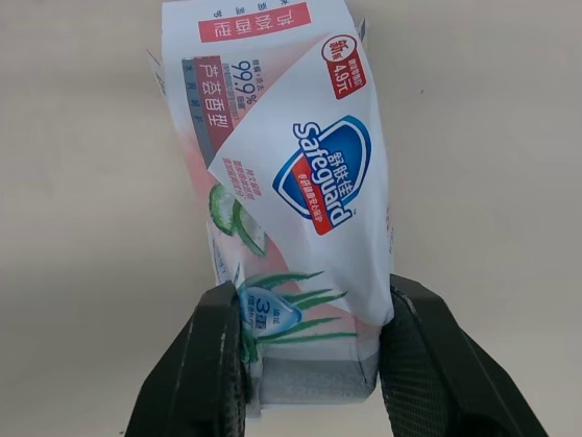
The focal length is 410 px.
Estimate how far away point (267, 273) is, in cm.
8.1
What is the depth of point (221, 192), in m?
0.09
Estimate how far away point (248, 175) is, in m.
0.09
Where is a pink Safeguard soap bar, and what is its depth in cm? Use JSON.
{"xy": [271, 97], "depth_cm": 9.1}
